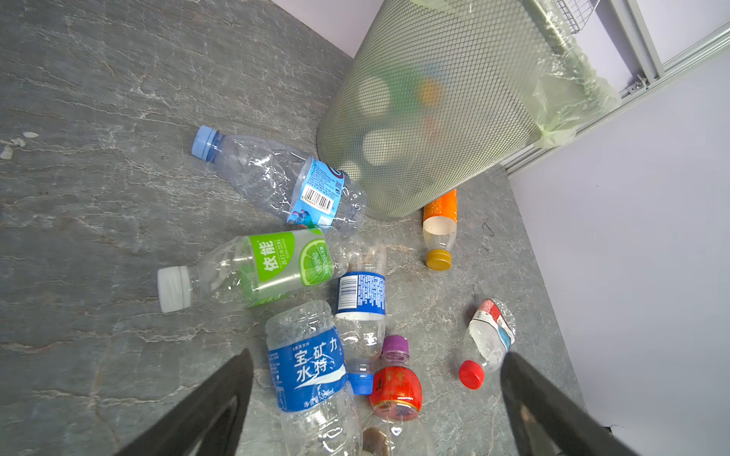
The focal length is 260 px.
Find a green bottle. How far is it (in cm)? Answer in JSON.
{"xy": [257, 269], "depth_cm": 22.2}
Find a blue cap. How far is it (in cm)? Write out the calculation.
Position in the image: (206, 133)
Endpoints: (198, 157), (209, 127)
Span in the image = √((209 - 198)² + (157 - 127)²) = 32 px
Actual span ≈ 3.1 cm
Distance = focal length · actual span / span in the image = 260 · 3.1 / 32 = 25.2 cm
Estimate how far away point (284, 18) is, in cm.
48.2
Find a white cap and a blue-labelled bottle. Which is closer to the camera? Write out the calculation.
White cap: pixel (173, 279), depth ≈ 19.7 cm
Blue-labelled bottle: pixel (280, 178), depth ≈ 28.5 cm
Depths: 19.7 < 28.5
Answer: white cap
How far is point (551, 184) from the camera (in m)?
0.809
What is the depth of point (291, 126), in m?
0.385
